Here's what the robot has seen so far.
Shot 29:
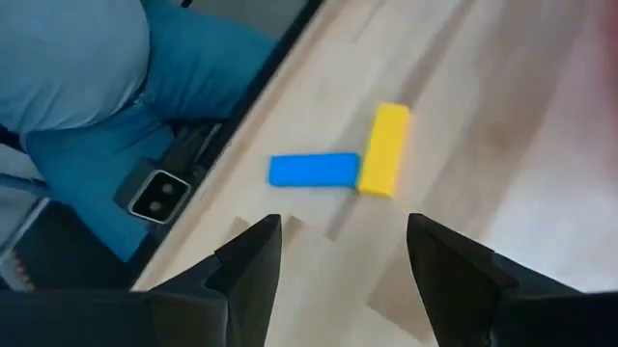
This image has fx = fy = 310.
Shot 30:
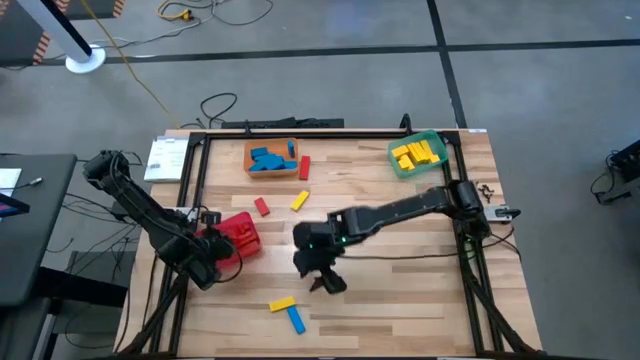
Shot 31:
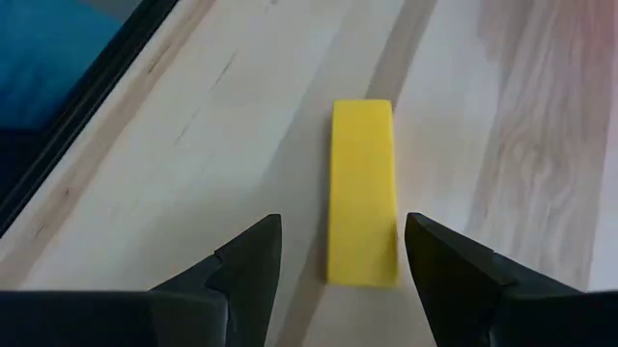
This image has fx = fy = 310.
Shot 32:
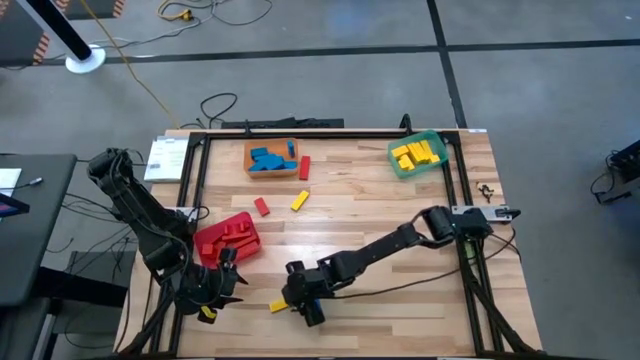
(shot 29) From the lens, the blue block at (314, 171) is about 254 mm away.
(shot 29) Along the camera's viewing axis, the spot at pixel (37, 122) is 568 mm out.
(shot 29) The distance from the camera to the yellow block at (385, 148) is 242 mm.
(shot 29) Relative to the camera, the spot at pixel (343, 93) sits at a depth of 289 mm.
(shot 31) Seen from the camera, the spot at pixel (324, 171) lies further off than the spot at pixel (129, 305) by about 102 mm.
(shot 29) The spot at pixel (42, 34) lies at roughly 491 mm from the camera.
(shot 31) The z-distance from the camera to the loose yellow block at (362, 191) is 117 mm.
